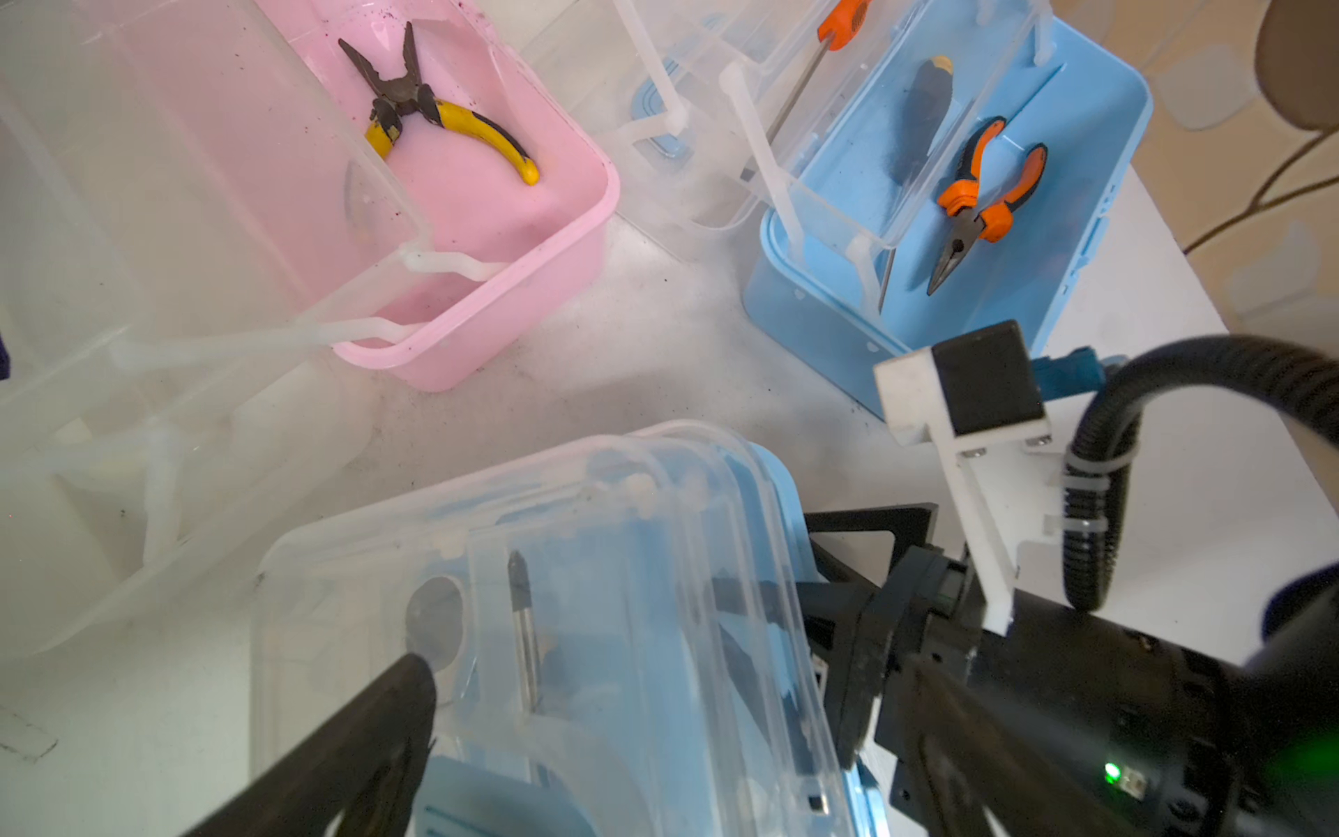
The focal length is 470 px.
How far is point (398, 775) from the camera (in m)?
0.083
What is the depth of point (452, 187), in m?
0.296
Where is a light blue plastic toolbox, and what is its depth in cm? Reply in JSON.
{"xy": [1076, 102], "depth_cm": 34.3}
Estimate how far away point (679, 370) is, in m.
0.290
